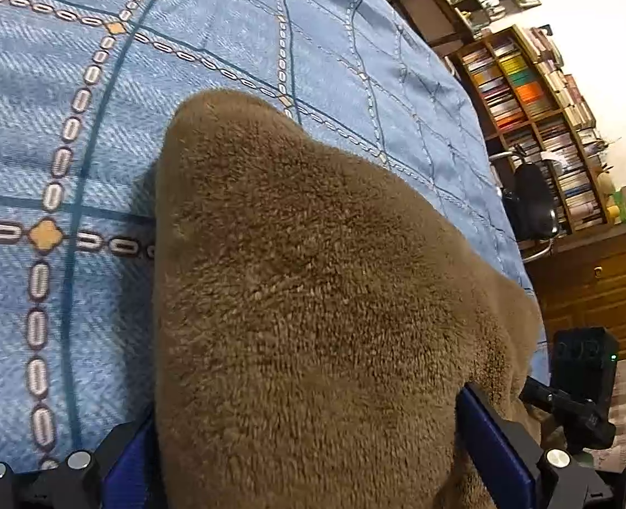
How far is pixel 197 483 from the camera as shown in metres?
0.069

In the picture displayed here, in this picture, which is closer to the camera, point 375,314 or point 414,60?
point 375,314

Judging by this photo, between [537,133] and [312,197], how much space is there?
2.395m

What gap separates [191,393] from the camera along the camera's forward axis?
77 mm

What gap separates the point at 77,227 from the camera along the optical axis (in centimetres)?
10.5

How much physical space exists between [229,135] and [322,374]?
0.248 feet

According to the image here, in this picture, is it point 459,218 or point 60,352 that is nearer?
point 60,352

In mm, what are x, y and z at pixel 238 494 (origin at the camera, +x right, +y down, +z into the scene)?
(-19, 59, 68)

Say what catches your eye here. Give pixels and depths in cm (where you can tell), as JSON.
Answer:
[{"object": "brown fleece pants", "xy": [321, 313], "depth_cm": 9.0}, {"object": "blue bedspread", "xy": [17, 147]}]

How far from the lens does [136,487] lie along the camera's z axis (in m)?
0.069

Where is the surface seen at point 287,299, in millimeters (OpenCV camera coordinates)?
(-7, 12, 89)

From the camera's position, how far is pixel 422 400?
0.303ft

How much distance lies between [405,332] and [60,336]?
0.371 feet

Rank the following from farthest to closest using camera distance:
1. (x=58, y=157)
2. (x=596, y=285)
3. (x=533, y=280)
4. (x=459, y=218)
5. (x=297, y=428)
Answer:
(x=533, y=280) > (x=596, y=285) > (x=459, y=218) > (x=58, y=157) > (x=297, y=428)

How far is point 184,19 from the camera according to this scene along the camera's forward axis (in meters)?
0.182

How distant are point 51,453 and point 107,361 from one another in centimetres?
4.0

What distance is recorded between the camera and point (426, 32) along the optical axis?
2.489 metres

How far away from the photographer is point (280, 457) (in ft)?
0.239
